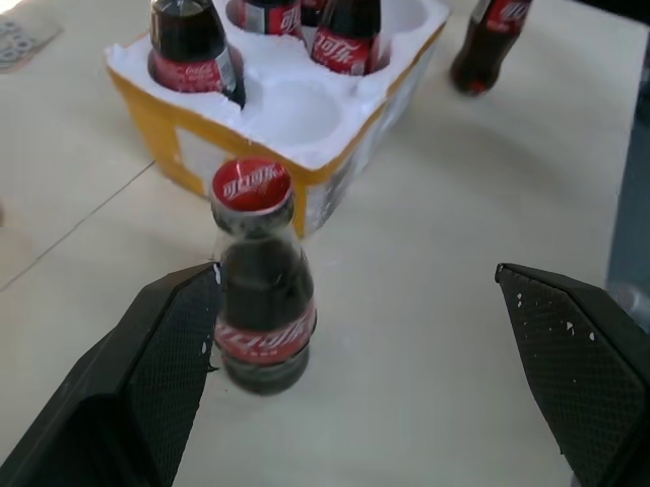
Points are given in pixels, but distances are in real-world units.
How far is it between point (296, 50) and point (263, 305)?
218 mm

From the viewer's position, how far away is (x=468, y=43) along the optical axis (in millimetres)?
419

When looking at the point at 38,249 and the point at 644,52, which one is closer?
the point at 38,249

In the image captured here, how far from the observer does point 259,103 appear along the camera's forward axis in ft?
0.943

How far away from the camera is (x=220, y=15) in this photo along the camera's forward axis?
12.43 inches

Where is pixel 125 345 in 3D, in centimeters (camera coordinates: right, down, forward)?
(-3.2, 1.6, 6.4)

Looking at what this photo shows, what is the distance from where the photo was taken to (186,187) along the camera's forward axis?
0.338 m

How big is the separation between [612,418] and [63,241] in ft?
1.147

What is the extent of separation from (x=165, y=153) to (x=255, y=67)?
94 millimetres

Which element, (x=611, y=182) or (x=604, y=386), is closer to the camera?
(x=604, y=386)

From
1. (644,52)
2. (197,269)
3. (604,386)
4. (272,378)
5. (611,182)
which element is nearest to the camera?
(604,386)

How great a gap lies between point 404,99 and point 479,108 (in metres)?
0.108

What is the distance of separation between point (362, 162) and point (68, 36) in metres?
0.366

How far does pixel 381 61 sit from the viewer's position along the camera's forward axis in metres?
0.318

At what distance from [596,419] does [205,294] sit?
78mm

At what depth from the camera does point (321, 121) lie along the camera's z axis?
27.1cm

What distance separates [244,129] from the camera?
24.8cm

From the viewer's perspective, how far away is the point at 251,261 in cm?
16.0

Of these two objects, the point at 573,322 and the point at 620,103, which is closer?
the point at 573,322

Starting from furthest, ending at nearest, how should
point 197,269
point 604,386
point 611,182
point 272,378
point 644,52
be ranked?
1. point 644,52
2. point 611,182
3. point 272,378
4. point 197,269
5. point 604,386

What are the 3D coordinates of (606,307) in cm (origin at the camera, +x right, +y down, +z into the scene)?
(5.1, 1.1, 7.1)

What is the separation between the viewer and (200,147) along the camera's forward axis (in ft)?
0.891

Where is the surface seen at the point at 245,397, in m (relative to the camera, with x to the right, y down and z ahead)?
(-0.050, 0.097, 0.254)
